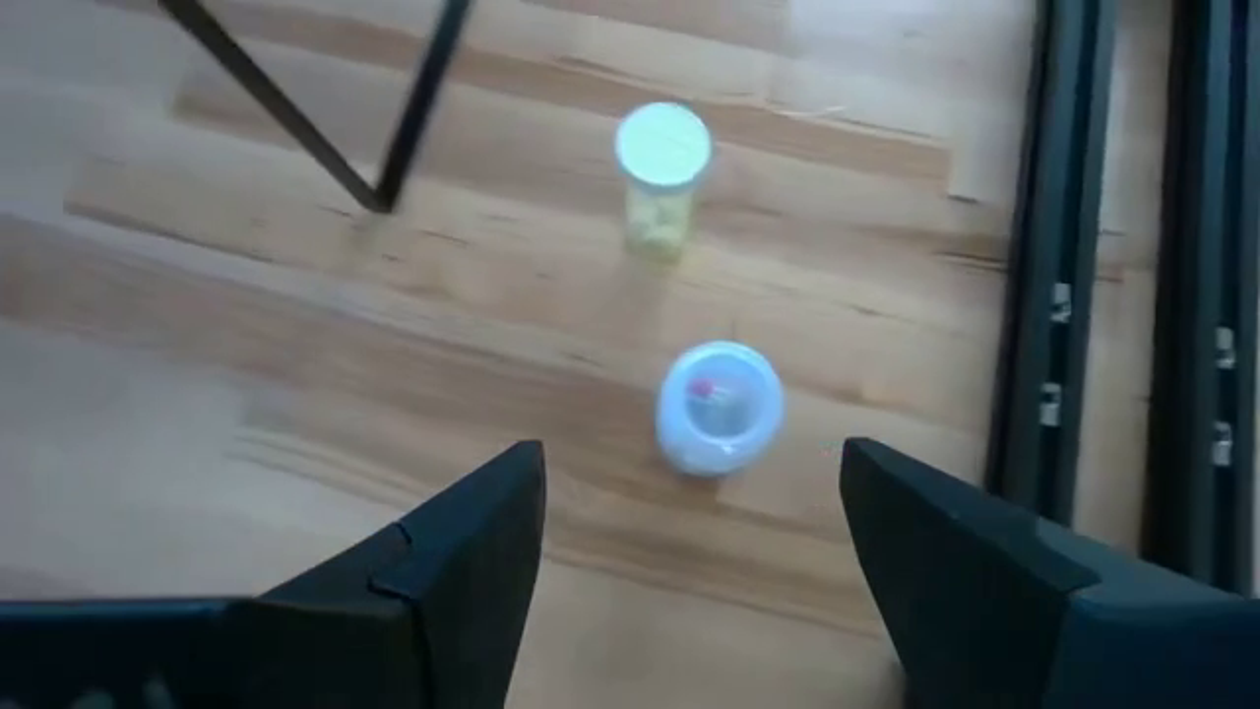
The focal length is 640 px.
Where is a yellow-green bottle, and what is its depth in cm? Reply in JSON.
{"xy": [662, 178], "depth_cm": 18.0}
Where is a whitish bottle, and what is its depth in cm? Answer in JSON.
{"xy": [719, 410], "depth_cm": 16.6}
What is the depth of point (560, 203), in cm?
24.8
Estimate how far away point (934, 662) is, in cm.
8.0
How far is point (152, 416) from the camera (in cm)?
22.5
